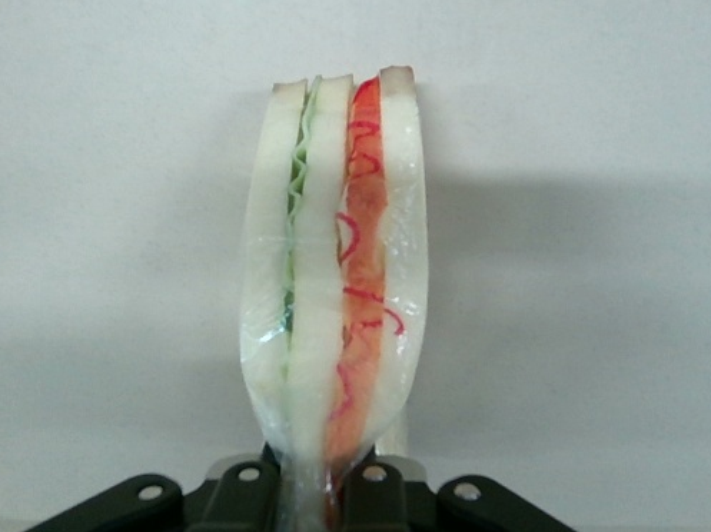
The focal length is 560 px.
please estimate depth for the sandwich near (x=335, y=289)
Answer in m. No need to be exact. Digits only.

0.15

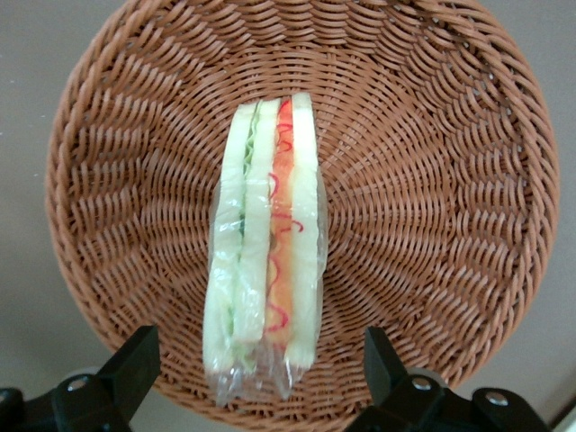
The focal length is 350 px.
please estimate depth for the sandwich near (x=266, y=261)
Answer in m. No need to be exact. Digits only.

0.15

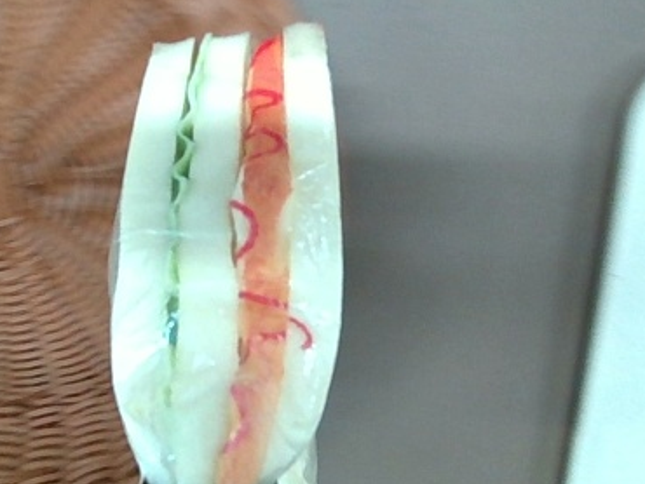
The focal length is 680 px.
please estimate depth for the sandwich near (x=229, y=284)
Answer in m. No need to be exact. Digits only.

0.13

